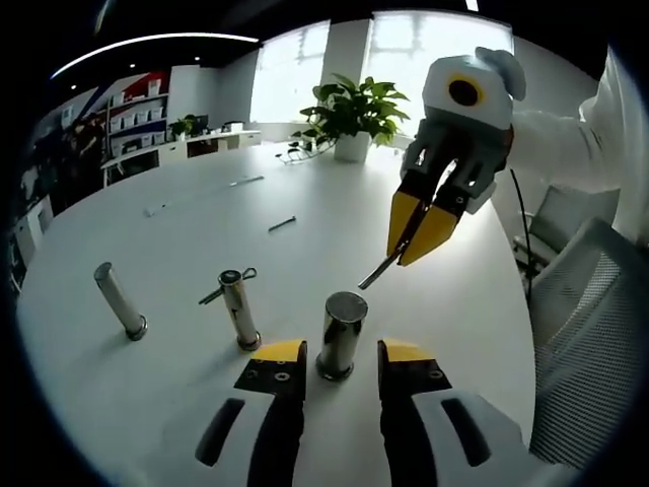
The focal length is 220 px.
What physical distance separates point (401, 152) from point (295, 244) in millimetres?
1324

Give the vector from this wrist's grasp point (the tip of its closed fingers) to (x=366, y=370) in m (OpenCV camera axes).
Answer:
(0.016, 0.026, 0.015)

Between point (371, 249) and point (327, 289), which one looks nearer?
point (327, 289)

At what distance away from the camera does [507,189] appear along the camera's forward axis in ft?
5.567

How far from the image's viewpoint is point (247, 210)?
1.055ft

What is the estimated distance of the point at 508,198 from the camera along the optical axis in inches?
67.74

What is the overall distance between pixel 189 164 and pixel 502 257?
3.127 feet

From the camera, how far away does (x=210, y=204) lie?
33.0cm

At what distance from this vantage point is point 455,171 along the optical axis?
0.139 metres

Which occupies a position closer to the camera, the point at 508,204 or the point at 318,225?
the point at 318,225

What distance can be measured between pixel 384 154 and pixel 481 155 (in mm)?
1154

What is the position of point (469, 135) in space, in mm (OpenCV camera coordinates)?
(109, -94, 137)

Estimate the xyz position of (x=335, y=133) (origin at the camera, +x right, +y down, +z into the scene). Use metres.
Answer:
(-0.010, -0.395, 0.669)

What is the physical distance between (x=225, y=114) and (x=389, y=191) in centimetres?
510.8

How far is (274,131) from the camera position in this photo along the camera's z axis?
3.234 metres

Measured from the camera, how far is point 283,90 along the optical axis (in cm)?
284.4

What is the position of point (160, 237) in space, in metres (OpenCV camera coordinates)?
(-0.248, -0.014, 0.226)

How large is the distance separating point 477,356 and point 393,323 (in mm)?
84

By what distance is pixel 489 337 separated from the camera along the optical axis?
6.19 inches

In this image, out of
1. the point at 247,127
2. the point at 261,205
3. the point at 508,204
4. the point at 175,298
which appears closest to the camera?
the point at 175,298

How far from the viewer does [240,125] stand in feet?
9.874

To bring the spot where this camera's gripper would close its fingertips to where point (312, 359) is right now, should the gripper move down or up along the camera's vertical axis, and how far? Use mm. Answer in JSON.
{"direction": "down", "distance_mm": 19}

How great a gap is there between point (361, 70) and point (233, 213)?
9.043ft

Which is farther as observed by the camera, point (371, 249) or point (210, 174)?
point (210, 174)

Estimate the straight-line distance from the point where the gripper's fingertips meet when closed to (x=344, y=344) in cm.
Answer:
1.9

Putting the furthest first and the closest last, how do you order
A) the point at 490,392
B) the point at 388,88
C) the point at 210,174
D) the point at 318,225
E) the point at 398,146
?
the point at 398,146 → the point at 388,88 → the point at 210,174 → the point at 318,225 → the point at 490,392

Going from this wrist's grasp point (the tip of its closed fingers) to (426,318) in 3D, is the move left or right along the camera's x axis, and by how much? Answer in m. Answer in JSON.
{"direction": "right", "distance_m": 0.077}
